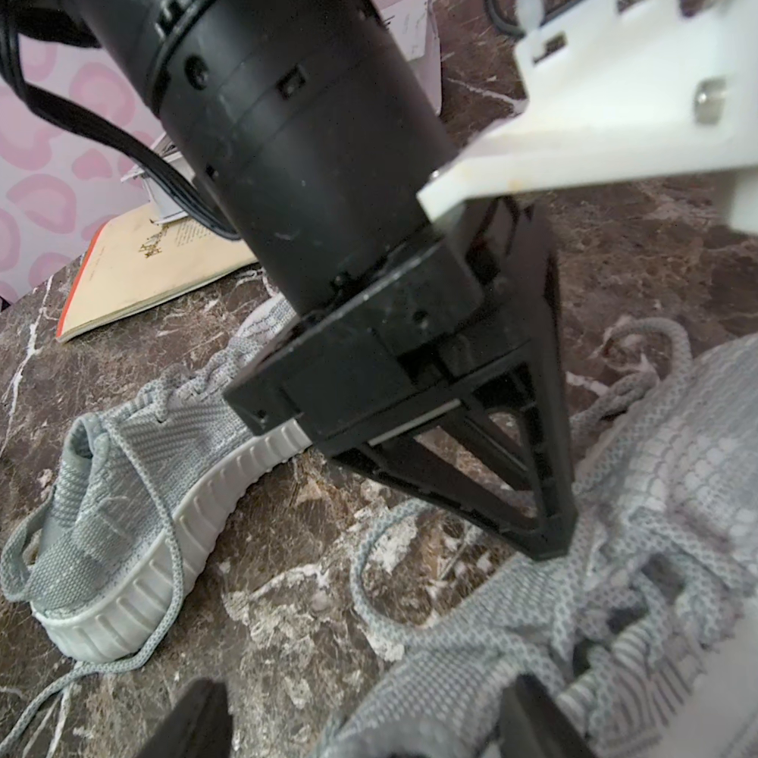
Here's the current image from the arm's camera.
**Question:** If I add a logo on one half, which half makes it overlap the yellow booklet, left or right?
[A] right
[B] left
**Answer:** B

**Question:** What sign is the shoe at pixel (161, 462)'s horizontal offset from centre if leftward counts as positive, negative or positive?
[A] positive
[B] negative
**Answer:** A

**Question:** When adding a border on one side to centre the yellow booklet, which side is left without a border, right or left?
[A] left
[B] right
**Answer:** B

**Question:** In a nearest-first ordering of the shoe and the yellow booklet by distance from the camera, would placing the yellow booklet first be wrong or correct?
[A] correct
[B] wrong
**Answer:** B

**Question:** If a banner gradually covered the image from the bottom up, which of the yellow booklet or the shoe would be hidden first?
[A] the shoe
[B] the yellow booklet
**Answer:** A

